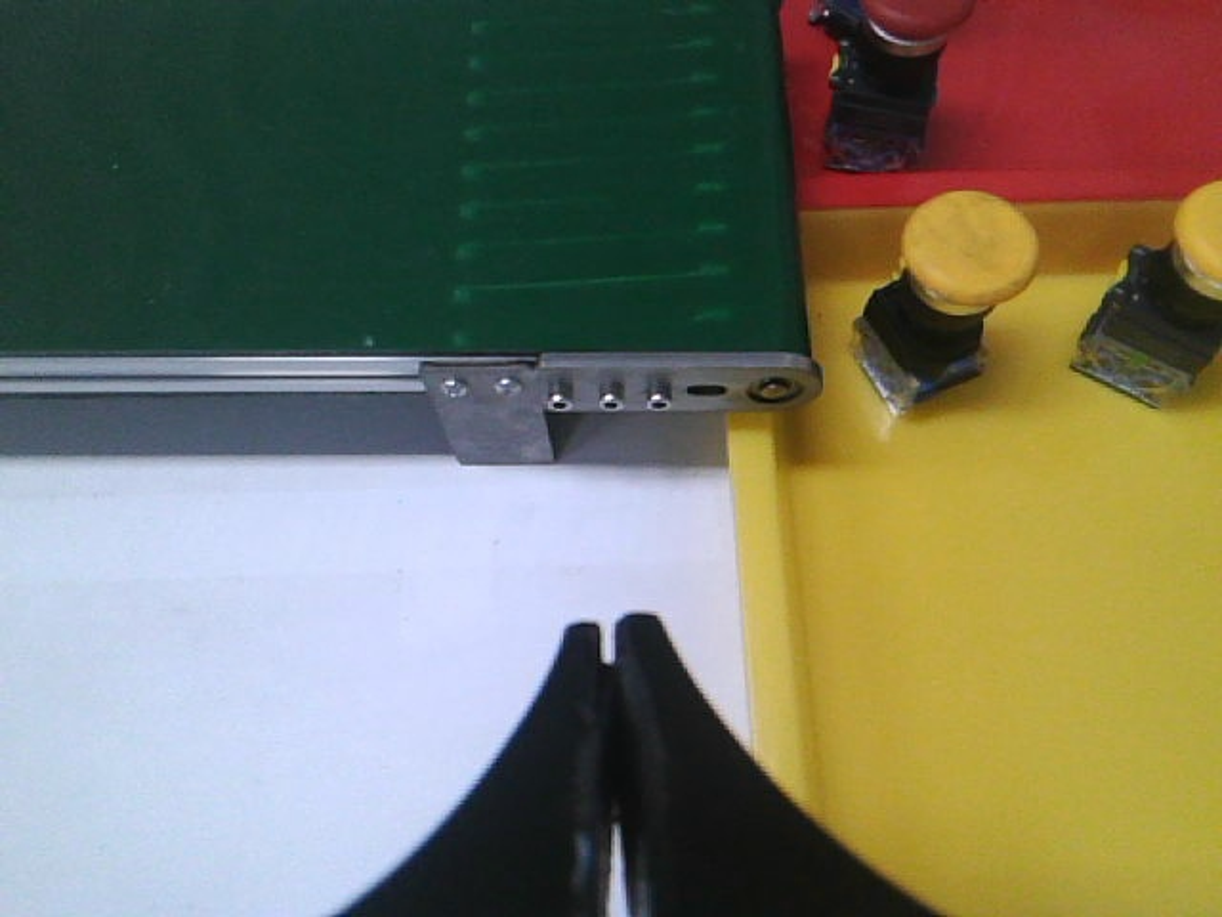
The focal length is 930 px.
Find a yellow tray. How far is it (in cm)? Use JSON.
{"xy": [982, 574], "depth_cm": 30.3}
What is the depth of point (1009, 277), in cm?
26.1
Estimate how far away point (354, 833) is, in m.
0.279
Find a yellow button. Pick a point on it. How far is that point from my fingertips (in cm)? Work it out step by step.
Where the fingertips would meet: at (623, 692), depth: about 11.7 cm
Yellow button: at (969, 247), depth: about 26.5 cm
Ahead = object depth - fingertip depth = 26.5 - 11.7 = 14.8 cm
Right of the fingertips: about 9.8 cm
Down from the fingertips: about -8.6 cm
Total distance = sqrt(ahead^2 + right^2 + down^2) = sqrt(14.8^2 + 9.8^2 + (-8.6)^2) = 19.7 cm
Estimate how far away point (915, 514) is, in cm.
31.3
